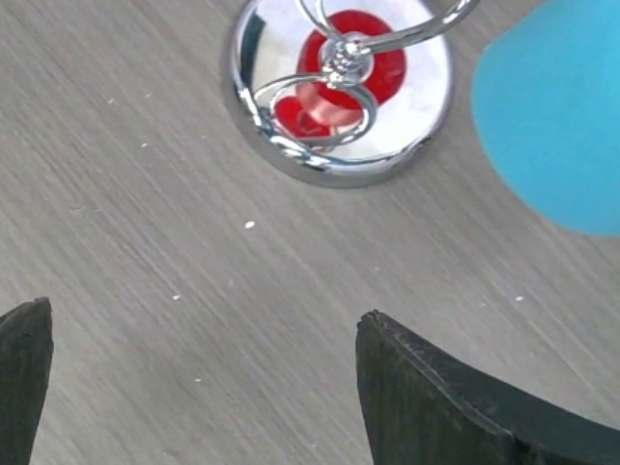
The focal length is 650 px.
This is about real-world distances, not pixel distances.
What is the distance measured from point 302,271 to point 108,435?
148 mm

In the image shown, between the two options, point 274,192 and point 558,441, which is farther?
point 274,192

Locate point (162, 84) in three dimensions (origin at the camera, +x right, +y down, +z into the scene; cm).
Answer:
(-9.3, -9.3, 39.8)

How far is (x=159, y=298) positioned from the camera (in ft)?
1.22

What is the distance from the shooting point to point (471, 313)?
414 millimetres

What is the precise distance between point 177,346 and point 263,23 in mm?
203

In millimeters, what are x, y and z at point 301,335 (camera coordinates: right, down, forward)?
(-6, 61, 387)

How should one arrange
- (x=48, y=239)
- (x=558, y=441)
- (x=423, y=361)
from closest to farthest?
(x=558, y=441)
(x=423, y=361)
(x=48, y=239)

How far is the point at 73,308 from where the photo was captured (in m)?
0.36

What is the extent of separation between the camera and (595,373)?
42.5 cm

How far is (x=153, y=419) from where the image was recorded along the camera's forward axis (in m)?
0.36

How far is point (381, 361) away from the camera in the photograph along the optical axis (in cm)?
13.1

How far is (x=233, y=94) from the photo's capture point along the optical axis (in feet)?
1.29

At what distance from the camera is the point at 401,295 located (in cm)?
40.6

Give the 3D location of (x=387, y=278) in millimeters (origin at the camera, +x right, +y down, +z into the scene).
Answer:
(46, 29, 406)

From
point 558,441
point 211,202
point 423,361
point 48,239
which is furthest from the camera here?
point 211,202

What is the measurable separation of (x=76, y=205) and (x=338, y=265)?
0.531 feet

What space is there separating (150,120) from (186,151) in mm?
30

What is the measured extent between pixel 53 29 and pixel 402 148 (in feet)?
0.75

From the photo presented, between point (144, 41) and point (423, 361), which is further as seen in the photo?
point (144, 41)

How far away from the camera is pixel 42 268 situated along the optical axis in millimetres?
359

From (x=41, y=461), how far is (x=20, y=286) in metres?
0.10

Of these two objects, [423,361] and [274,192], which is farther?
[274,192]
